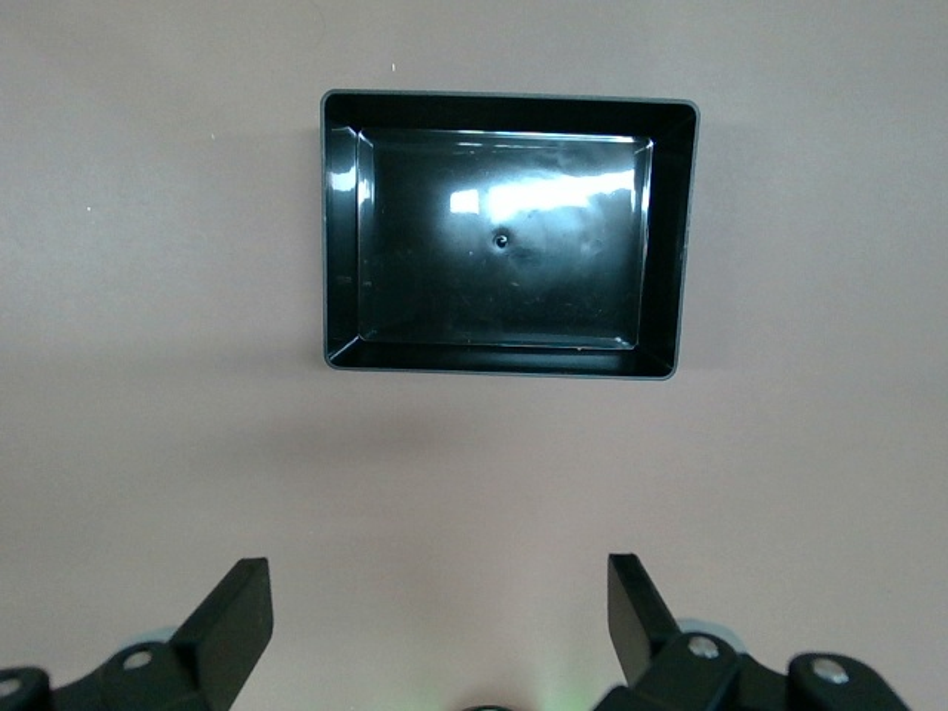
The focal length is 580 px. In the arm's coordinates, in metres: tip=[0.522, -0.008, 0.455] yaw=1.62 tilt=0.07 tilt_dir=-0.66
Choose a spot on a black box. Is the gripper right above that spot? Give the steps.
Black box: pixel (504, 101)
Spot straight below the gripper: (481, 342)
Error right in the image ≈ 0.024 m
Error up in the image ≈ 0.220 m
Image right, in the arm's axes = (cos(yaw), sin(yaw)) = (cos(1.62), sin(1.62)) = (-0.049, 0.999)
Image up, in the arm's axes = (-sin(yaw), cos(yaw)) = (-0.999, -0.049)
Move = error right × image right + error up × image up = 0.024 × (-0.049, 0.999) + 0.220 × (-0.999, -0.049) = (-0.221, 0.013) m
Goal = tip + move = (0.522, -0.008) + (-0.221, 0.013) = (0.301, 0.005) m
Length of the move = √((-0.221)² + 0.013²) = 0.221 m
Lined up (within 0.02 m)? 0.221 ≥ 0.02, so no
